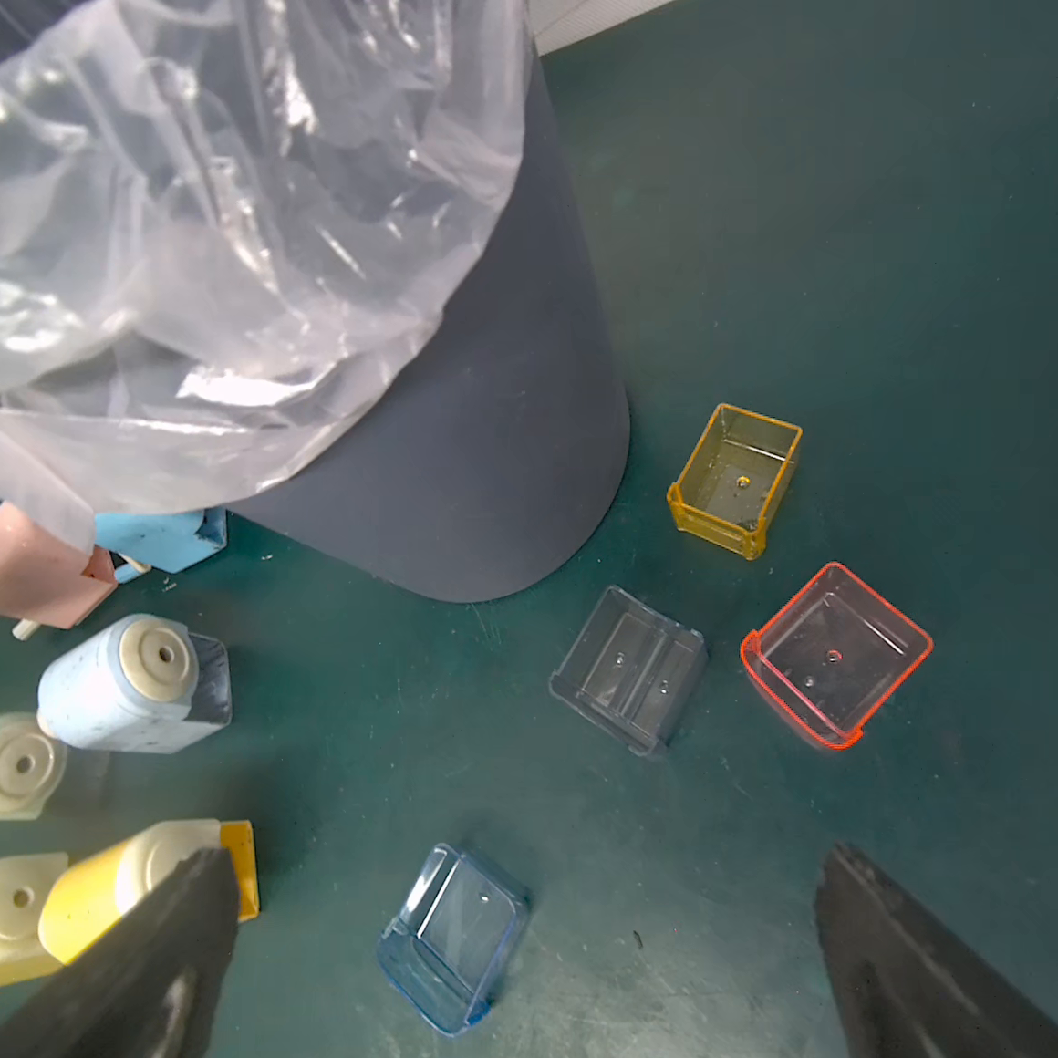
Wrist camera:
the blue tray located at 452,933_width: 6.1 centimetres
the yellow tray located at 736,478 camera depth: 32.0 centimetres
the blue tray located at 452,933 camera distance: 30.3 centimetres
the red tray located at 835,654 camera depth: 28.4 centimetres
